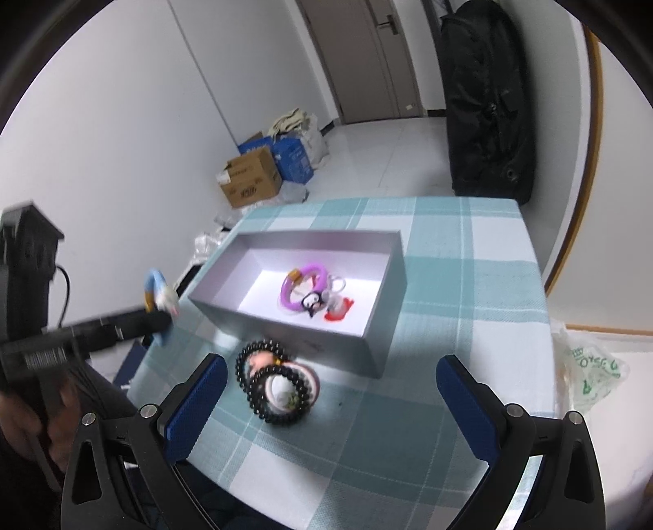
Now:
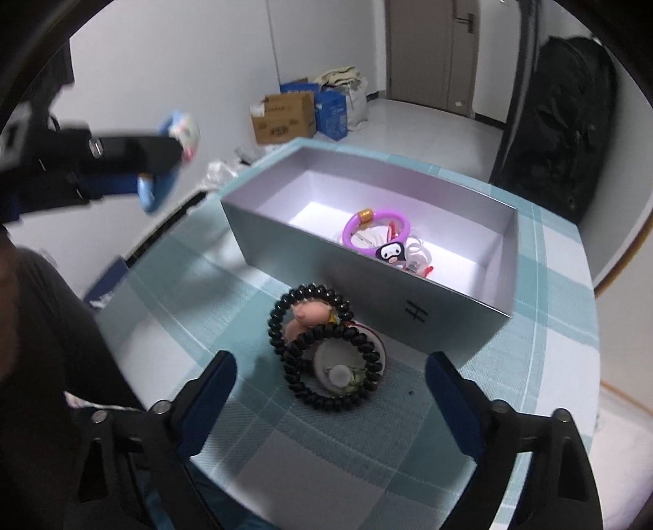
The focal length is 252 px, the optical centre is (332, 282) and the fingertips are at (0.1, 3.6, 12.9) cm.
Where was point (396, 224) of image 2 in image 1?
[316, 275]
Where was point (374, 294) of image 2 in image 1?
[293, 340]
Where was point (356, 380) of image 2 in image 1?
[294, 400]
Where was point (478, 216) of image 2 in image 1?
[373, 249]
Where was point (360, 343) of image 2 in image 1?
[290, 376]
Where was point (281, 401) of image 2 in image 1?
[255, 424]
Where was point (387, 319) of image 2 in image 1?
[309, 354]
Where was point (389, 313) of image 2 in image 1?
[306, 350]
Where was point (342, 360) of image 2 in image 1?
[283, 388]
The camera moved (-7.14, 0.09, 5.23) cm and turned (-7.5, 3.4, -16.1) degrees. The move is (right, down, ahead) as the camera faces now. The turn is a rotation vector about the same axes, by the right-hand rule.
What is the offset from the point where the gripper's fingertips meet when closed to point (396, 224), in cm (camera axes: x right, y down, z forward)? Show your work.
Same point in image 1: (316, 275)
Lens distortion: small
Corrected for the turn = (316, 275) rotated by (7.5, -3.4, 16.1) degrees = (308, 236)
Parallax in x = 308 - 396 = -88 px
Pixels from centre = 308 - 332 = -24 px
Depth = (focal length * move right - pixels from centre * move ahead) / parallax = (252 * (-7.14) - (-24) * 5.23) / (-88) = (-1799.28 - (-125.52)) / (-88) = -1673.76 / (-88) = 19.0 cm
Right of the camera: about 5.0 cm
Down from the camera: about -4.6 cm
From the fingertips = (right, down, depth) - fingertips = (5.0, -4.6, 19.0) - (0.1, 3.6, 12.9) = (4.9, -8.2, 6.1) cm
Between the fingers? no
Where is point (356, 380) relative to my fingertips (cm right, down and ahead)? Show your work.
Same point in image 1: (294, 400)
Lens distortion: too large to triangulate
Depth by eye: about 12.4 cm
Right of the camera: about 1.2 cm
Down from the camera: about 5.1 cm
From the fingertips = (right, down, depth) - fingertips = (1.2, 5.1, 12.4) - (0.1, 3.6, 12.9) = (1.1, 1.5, -0.5) cm
Between the fingers? maybe
